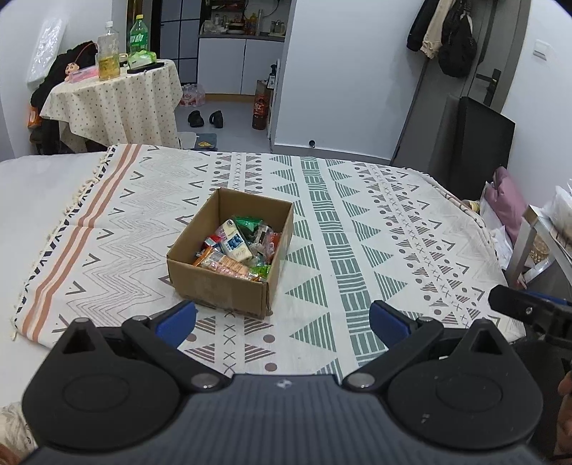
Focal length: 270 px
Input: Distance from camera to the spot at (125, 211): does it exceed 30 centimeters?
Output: Yes
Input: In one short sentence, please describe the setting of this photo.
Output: The scene is an indoor living space with a patterned cloth spread out in front of the gripper.
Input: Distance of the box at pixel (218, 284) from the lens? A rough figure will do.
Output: ~35 centimeters
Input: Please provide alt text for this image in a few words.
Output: Gripper facing an open box of packaged items
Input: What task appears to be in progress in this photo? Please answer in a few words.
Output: Packing or unpacking a container
